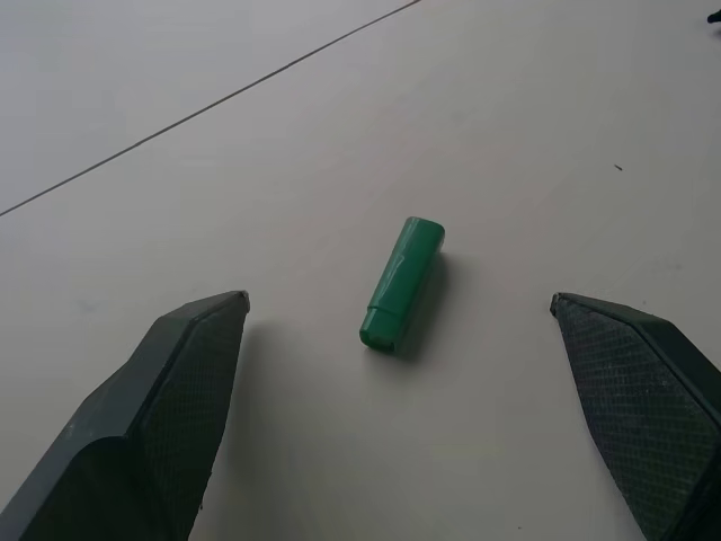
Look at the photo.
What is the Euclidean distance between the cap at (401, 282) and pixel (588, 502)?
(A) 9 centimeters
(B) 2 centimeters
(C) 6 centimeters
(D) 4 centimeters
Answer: (C) 6 centimeters
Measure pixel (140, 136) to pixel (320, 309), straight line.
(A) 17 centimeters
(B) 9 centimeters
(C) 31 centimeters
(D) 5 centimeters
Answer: (B) 9 centimeters
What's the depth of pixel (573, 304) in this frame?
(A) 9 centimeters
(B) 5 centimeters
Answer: (A) 9 centimeters
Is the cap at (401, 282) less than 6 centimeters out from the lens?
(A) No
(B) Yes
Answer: (A) No
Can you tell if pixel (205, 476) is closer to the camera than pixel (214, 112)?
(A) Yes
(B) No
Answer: (A) Yes
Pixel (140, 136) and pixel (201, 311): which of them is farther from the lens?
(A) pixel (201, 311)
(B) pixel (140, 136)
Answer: (B) pixel (140, 136)
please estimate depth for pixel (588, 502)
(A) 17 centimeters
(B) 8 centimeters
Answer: (B) 8 centimeters
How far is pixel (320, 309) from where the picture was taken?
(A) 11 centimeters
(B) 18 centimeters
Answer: (A) 11 centimeters
